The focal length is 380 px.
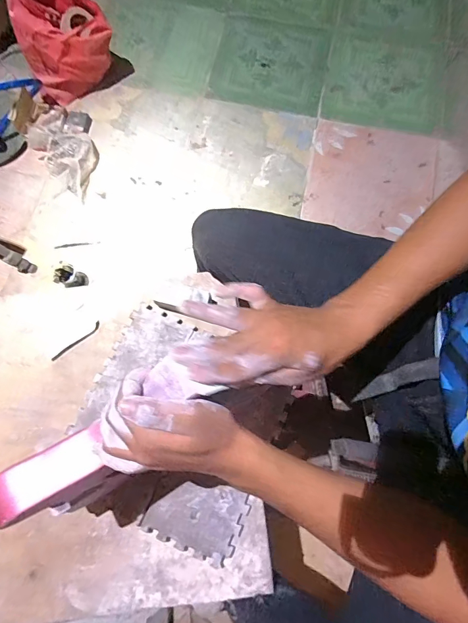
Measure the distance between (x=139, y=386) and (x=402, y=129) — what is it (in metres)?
1.286

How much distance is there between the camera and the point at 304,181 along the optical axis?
3.745 feet

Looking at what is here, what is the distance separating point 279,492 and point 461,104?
61.05 inches

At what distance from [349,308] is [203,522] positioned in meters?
0.412

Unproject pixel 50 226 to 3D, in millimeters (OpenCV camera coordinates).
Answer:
(-551, -257, 1165)

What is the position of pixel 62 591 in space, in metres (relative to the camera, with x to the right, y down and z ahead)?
(-0.250, 0.409, 0.573)

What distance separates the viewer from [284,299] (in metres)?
0.587

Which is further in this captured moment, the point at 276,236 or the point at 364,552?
the point at 276,236

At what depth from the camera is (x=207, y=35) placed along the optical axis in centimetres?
131.5

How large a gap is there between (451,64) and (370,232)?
0.699m

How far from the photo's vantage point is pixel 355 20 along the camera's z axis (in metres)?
1.314

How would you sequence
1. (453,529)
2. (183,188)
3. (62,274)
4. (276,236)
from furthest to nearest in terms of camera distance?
(183,188)
(62,274)
(276,236)
(453,529)

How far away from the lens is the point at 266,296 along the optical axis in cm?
37.7

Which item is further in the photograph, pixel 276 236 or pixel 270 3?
pixel 270 3

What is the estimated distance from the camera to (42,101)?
122.2 cm

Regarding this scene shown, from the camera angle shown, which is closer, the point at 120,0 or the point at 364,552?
the point at 364,552

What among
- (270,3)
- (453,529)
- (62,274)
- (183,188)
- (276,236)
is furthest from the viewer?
(270,3)

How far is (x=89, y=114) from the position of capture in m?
1.220

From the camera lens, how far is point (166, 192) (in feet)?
3.872

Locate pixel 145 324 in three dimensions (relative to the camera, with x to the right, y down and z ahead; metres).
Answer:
(-0.148, 0.022, 0.648)

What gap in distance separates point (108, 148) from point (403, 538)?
1.276m

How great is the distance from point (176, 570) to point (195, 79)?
1.352m

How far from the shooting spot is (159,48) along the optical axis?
4.249 feet
